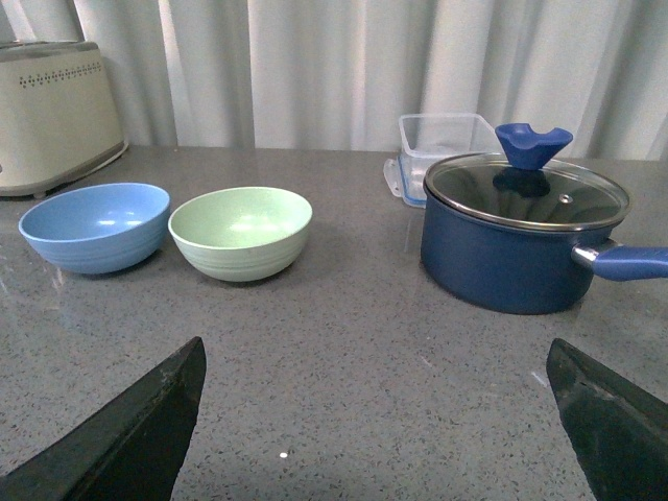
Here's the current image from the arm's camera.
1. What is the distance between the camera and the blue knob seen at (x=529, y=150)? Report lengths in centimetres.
33.4 centimetres
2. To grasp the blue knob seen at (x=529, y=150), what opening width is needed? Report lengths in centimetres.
3.3 centimetres
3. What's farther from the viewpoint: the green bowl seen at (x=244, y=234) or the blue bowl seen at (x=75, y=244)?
the green bowl
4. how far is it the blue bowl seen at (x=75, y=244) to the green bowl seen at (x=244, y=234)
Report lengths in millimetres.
160 millimetres
